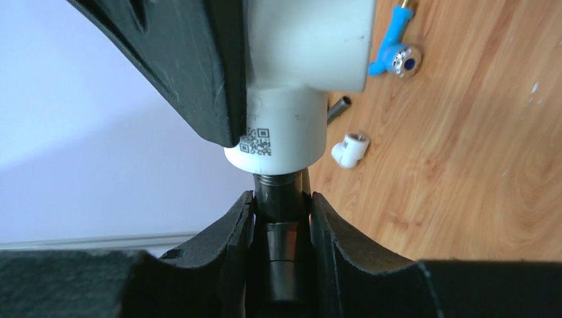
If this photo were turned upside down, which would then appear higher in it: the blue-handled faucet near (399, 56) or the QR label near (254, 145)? The QR label
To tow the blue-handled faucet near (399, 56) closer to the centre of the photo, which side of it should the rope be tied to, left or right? Left
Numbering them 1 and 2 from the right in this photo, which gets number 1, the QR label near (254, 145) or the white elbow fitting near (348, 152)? The white elbow fitting
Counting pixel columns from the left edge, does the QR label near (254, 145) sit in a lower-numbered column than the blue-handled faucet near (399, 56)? Yes
